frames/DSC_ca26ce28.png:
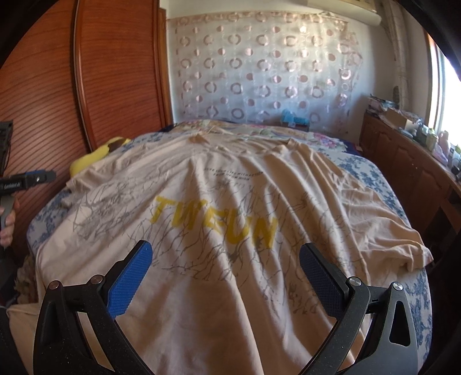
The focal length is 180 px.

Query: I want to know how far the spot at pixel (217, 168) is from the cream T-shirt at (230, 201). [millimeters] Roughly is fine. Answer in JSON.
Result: {"result_mm": 97}
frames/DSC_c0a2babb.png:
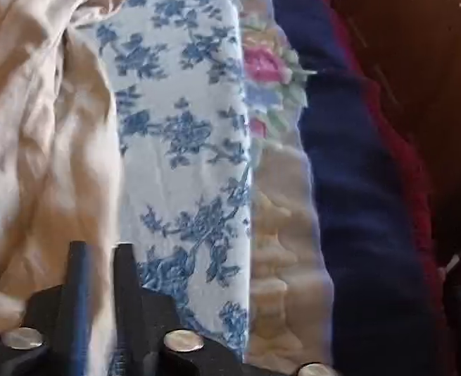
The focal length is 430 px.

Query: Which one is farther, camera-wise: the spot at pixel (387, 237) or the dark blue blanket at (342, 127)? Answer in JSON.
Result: {"result": "dark blue blanket at (342, 127)"}
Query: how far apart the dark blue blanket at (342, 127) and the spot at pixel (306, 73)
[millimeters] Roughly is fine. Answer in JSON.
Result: {"result_mm": 148}
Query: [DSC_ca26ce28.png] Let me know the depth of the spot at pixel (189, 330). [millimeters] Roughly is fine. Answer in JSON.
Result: {"result_mm": 106}
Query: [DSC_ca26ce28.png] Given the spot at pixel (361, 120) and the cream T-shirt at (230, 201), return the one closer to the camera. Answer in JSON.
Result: {"result": "cream T-shirt at (230, 201)"}
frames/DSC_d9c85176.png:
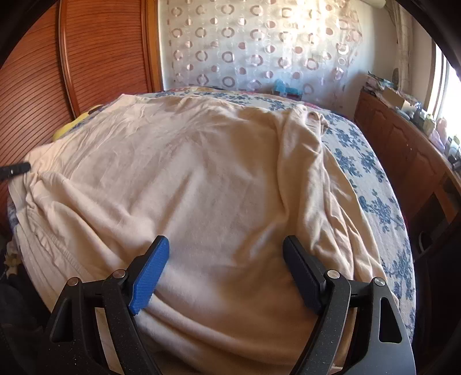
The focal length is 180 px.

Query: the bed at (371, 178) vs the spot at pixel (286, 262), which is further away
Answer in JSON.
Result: {"result": "bed at (371, 178)"}
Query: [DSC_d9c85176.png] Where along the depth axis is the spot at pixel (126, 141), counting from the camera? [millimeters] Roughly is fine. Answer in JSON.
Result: {"result_mm": 223}
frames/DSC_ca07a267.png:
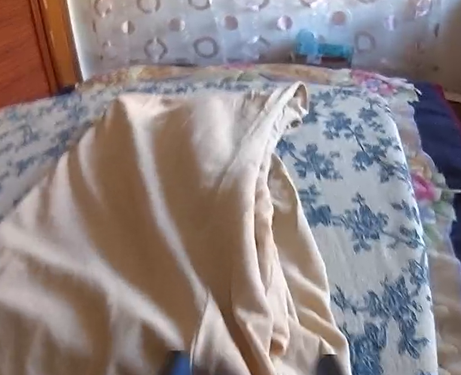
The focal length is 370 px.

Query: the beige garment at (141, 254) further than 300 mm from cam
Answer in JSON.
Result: {"result": false}
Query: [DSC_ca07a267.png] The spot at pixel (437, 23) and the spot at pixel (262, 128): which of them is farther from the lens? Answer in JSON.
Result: {"result": "spot at pixel (437, 23)"}
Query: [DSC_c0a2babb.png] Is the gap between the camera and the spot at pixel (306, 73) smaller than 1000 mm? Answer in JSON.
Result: {"result": true}
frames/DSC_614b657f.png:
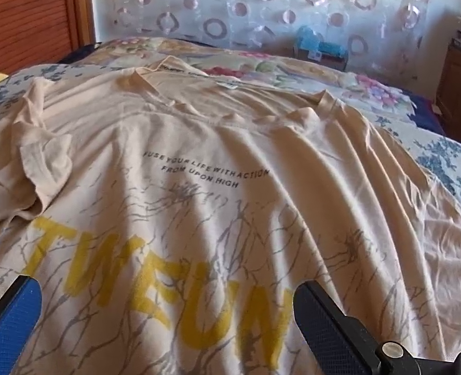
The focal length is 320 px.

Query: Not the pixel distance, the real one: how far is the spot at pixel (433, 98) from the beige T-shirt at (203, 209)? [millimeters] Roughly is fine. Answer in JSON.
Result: {"result_mm": 2257}
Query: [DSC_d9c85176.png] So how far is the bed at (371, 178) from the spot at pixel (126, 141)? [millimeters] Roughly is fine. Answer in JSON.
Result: {"result_mm": 345}
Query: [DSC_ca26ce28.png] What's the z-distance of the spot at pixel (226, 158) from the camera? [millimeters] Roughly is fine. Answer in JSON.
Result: {"result_mm": 330}
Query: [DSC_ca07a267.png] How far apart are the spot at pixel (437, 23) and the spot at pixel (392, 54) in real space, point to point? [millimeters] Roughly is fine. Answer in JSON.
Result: {"result_mm": 352}
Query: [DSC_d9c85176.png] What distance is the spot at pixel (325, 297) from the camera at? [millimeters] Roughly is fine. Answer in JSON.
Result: {"result_mm": 58}
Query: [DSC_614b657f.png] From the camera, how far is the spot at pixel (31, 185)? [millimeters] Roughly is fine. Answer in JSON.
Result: {"result_mm": 195}
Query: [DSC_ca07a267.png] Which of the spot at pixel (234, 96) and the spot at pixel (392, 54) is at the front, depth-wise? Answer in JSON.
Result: {"result": "spot at pixel (234, 96)"}
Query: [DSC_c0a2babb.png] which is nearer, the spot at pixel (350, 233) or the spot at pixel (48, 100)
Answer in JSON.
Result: {"result": "spot at pixel (48, 100)"}
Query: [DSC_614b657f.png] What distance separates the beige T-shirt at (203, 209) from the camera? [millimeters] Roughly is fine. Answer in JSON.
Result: {"result_mm": 201}
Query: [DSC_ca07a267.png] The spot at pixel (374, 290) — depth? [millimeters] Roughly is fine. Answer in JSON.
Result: {"result_mm": 191}
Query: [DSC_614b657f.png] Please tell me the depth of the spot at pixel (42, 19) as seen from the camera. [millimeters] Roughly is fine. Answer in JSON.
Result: {"result_mm": 923}
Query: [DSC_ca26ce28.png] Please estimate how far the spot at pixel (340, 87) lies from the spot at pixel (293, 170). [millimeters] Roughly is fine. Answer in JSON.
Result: {"result_mm": 1971}
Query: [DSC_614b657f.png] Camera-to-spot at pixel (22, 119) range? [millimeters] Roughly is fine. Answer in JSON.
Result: {"result_mm": 258}
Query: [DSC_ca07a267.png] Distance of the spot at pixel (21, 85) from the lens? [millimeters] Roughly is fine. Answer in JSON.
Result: {"result_mm": 1236}
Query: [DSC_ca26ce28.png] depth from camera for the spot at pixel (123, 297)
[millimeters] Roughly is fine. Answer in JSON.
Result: {"result_mm": 63}
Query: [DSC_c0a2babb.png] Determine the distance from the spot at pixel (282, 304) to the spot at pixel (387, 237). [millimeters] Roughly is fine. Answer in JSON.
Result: {"result_mm": 200}
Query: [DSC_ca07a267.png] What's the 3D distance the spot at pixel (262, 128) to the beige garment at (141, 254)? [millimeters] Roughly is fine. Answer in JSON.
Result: {"result_mm": 135}
